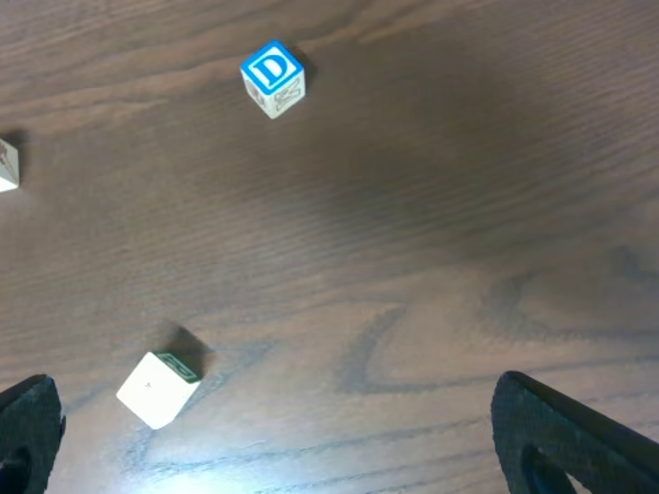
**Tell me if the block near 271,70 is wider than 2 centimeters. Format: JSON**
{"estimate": true}

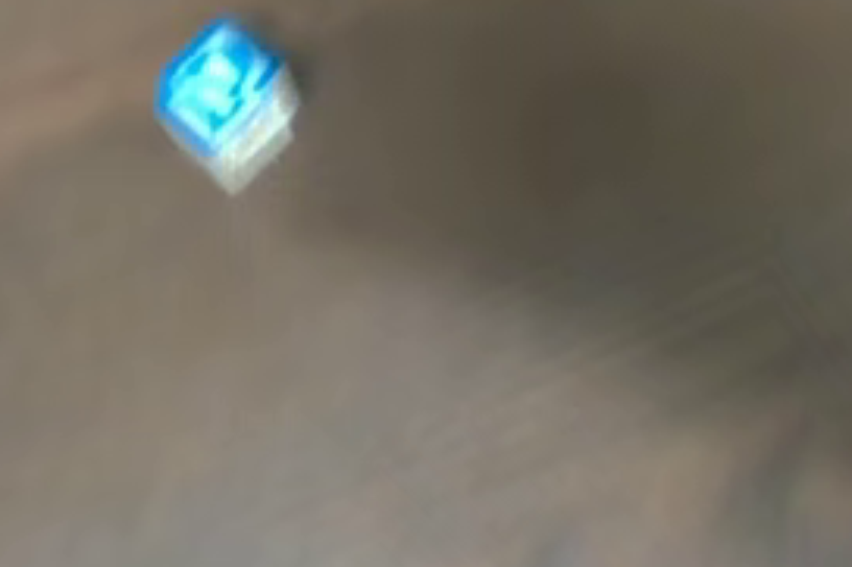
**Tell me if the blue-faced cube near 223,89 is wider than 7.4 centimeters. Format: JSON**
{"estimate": false}

